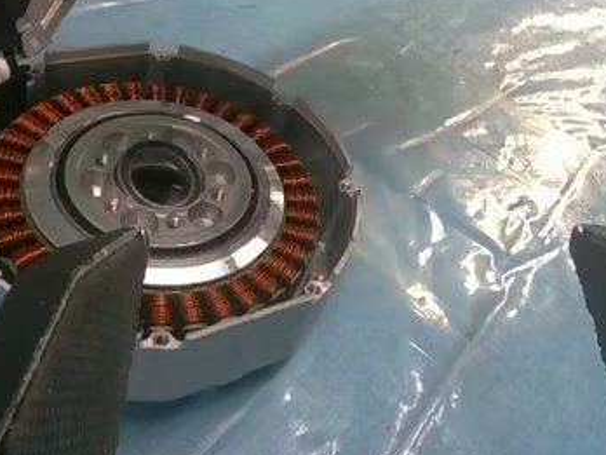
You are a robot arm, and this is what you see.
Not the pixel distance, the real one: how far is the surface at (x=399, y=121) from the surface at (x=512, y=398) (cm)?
The distance is about 11.2cm.
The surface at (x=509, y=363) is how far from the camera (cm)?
19.3cm from the camera.
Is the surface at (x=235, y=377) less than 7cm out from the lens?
No.
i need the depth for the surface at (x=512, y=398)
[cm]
It's about 18.5cm away.
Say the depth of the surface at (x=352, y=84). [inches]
The surface at (x=352, y=84) sits about 10.3in away.
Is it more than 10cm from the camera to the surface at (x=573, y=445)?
Yes.
